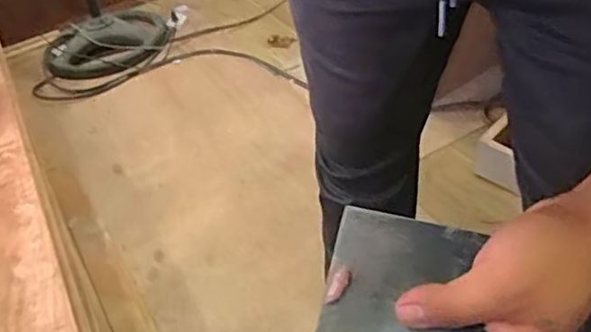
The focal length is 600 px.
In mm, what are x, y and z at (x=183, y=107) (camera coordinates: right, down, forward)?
(-311, -160, 1625)

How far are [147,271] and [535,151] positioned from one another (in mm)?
826

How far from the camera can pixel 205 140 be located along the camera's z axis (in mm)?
1527

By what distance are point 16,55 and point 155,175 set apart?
0.766m

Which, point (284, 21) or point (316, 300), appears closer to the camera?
point (316, 300)

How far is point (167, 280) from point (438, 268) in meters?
0.889

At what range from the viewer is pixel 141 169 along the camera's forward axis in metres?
1.449

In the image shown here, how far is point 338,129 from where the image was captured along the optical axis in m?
0.713

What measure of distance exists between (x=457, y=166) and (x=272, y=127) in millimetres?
451

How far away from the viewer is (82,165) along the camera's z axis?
143.0cm

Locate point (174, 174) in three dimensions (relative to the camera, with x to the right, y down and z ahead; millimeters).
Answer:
(-296, 20, 1435)

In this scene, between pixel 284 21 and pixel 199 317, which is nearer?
pixel 199 317

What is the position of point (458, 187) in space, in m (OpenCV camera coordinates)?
(0.340, 0.044, 1.298)

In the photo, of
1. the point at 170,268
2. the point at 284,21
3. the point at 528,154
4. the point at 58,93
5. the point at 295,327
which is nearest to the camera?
the point at 528,154

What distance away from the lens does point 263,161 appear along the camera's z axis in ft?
4.690

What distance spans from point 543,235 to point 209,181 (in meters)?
1.144

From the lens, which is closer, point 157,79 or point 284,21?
point 157,79

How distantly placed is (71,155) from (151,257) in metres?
0.413

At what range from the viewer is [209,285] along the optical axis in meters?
1.151

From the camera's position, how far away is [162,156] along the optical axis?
1.491m

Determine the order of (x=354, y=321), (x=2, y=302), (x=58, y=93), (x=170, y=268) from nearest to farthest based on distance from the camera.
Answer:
(x=354, y=321) → (x=2, y=302) → (x=170, y=268) → (x=58, y=93)

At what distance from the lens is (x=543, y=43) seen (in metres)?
0.512

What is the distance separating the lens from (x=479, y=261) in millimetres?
323
